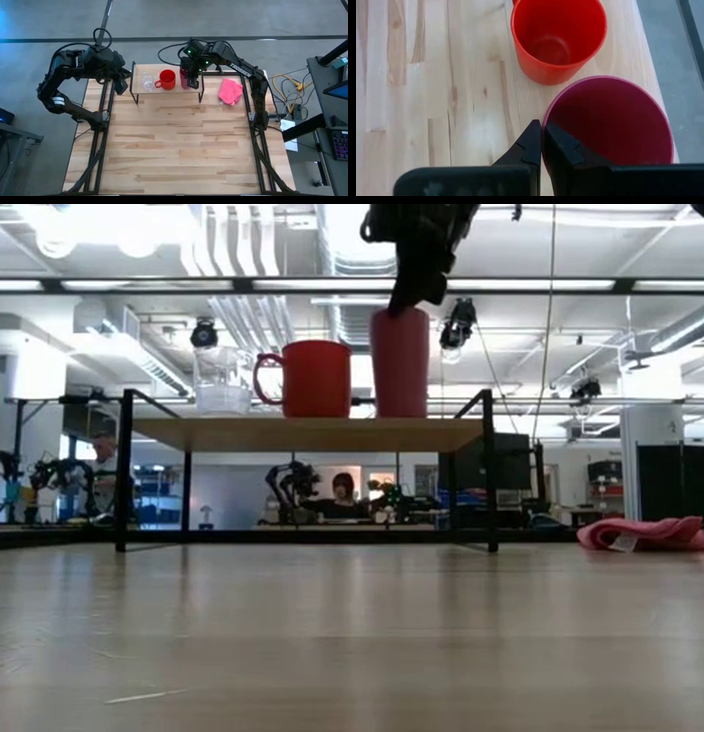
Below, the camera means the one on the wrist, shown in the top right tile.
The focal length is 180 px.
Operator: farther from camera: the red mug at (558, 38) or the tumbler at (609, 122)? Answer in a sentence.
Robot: Of the two, the red mug at (558, 38) and the tumbler at (609, 122), the farther is the red mug.
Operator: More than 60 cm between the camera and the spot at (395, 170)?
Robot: No.
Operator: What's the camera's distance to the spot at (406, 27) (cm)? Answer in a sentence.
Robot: The distance from the camera to the spot at (406, 27) comes out to 40.9 cm.
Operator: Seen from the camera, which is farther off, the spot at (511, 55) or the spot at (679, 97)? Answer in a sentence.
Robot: Comparing the spot at (679, 97) and the spot at (511, 55), the more distant object is the spot at (679, 97).
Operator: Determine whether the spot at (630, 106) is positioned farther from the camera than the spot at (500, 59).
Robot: No.
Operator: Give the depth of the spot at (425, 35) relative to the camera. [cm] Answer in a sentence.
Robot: Along the camera's viewing axis, the spot at (425, 35) is 40.7 cm out.
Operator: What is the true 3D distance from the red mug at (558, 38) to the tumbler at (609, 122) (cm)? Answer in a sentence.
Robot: Measured in 3D, the distance from the red mug at (558, 38) to the tumbler at (609, 122) is 13.5 cm.
